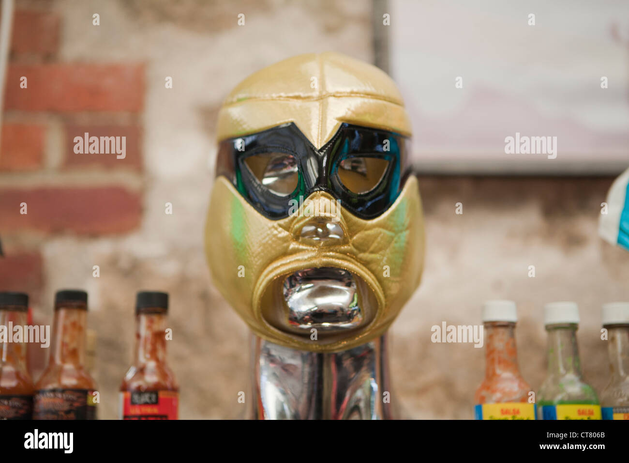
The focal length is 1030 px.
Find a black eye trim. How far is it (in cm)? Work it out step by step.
Location: (316, 167)
Endpoints: (216, 167), (409, 167)
Apparent size = 409 - 216 = 193 px
Actual size ≈ 16.5 cm
Distance = focal length × actual size / apparent size = 1030 × 16.5 / 193 = 88.1 cm
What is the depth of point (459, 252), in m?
1.174
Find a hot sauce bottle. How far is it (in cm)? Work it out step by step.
Location: (67, 364)
Endpoints: (63, 418), (71, 289)
Apparent size = √((71 - 63)² + (418 - 289)²) = 129 px
Actual size ≈ 11.5 cm
Distance = focal length × actual size / apparent size = 1030 × 11.5 / 129 = 91.8 cm
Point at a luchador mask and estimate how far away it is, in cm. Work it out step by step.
Location: (316, 204)
Endpoints: (313, 55), (318, 350)
Apparent size = √((318 - 313)² + (350 - 55)²) = 295 px
Actual size ≈ 25.4 cm
Distance = focal length × actual size / apparent size = 1030 × 25.4 / 295 = 88.7 cm
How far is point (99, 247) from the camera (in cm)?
115.9
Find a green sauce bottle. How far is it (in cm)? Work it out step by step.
Location: (564, 369)
Endpoints: (559, 302), (569, 418)
Apparent size = √((569 - 559)² + (418 - 302)²) = 116 px
Actual size ≈ 10.8 cm
Distance = focal length × actual size / apparent size = 1030 × 10.8 / 116 = 95.9 cm
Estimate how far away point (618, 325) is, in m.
0.957
